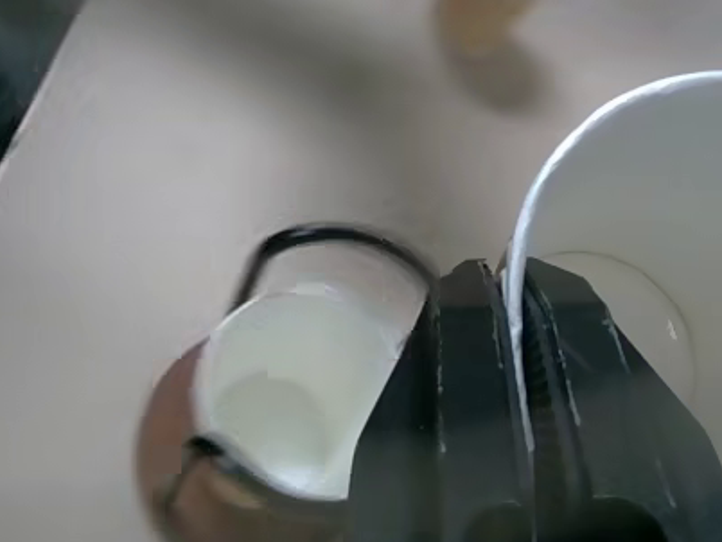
Q: Along the viewing direction, how far away is the point at (519, 300)?
A: Close to 78 millimetres.
Q: What is the depth value of the point at (440, 291)?
A: I'd say 79 millimetres.
Q: From the viewpoint of this shot, is the point at (466, 112) under 750 millimetres away?
A: Yes
